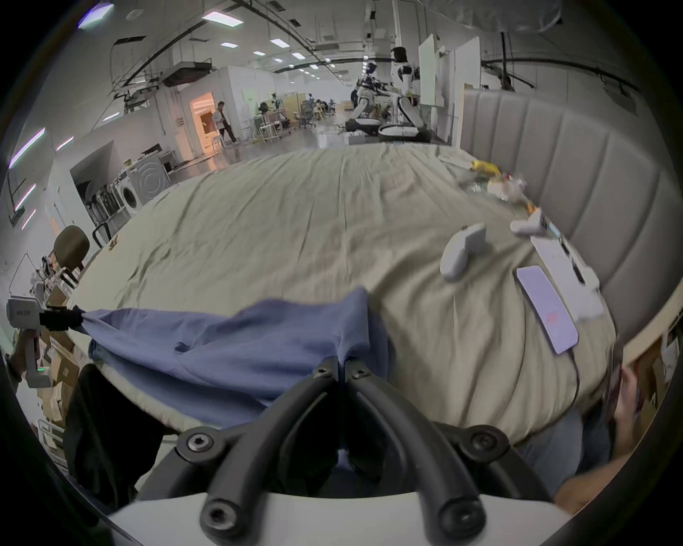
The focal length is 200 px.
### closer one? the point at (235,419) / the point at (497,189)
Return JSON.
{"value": "point at (235,419)"}

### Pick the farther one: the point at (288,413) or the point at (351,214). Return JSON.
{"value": "point at (351,214)"}

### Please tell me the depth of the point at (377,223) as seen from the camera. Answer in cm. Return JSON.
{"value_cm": 39.6}

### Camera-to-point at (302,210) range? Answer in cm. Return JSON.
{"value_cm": 45.5}

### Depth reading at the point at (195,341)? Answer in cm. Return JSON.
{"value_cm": 22.0}

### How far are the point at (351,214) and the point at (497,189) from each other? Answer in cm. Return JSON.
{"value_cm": 44.4}

